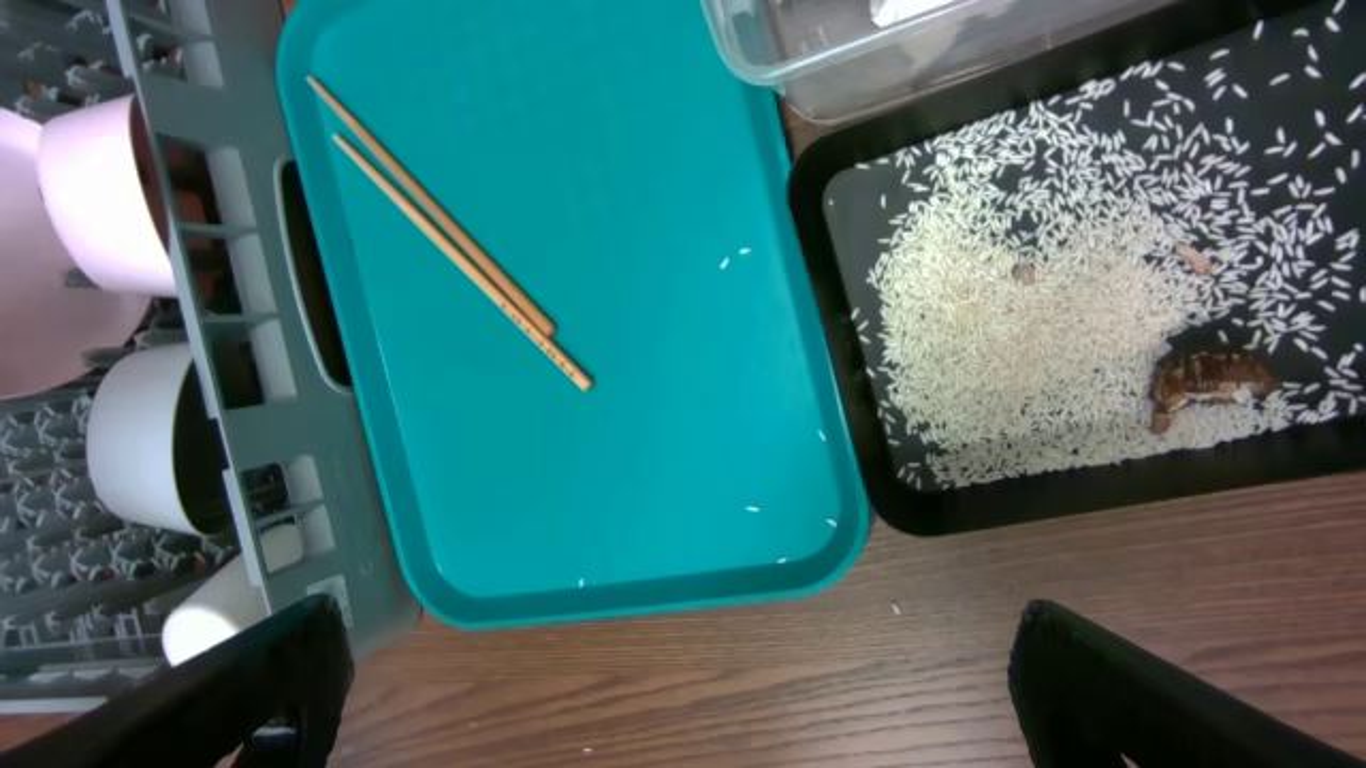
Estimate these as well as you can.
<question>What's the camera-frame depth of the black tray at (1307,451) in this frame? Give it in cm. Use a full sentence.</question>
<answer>Along the camera's viewing axis, the black tray at (1307,451) is 27.9 cm out.</answer>
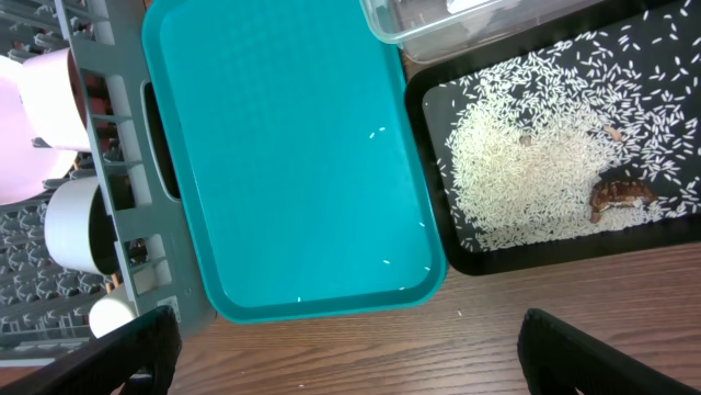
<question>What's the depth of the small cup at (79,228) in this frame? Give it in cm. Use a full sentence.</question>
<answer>Along the camera's viewing axis, the small cup at (79,228) is 35.2 cm out.</answer>
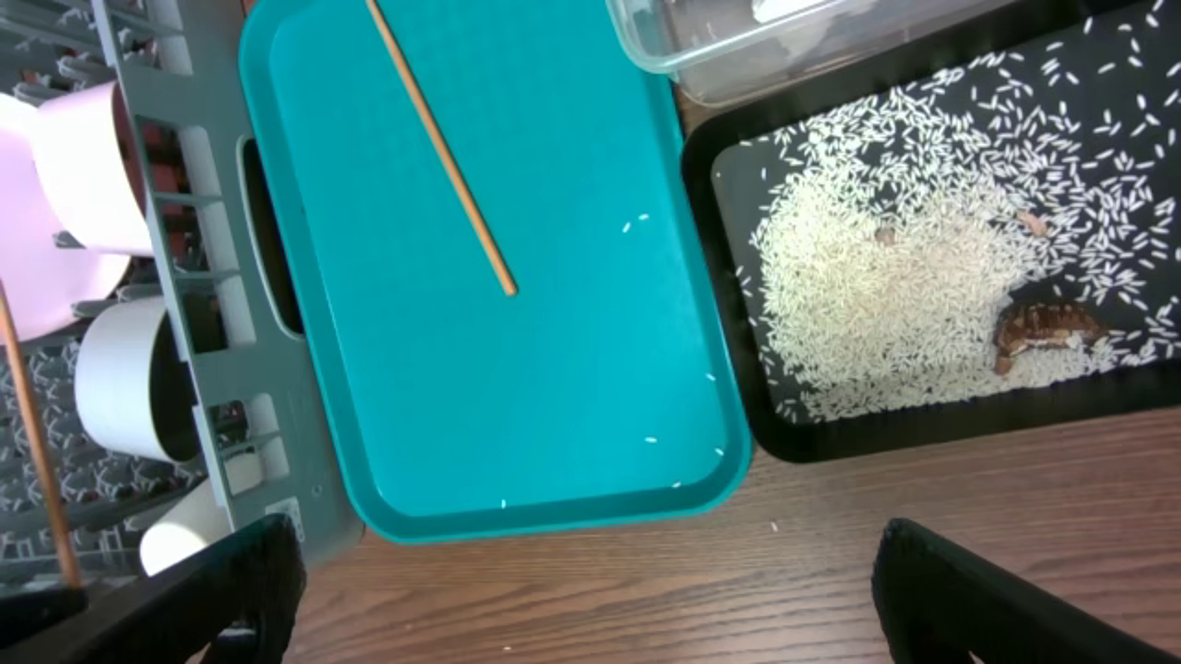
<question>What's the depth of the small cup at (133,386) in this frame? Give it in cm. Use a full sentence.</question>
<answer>Along the camera's viewing axis, the small cup at (133,386) is 35.2 cm out.</answer>
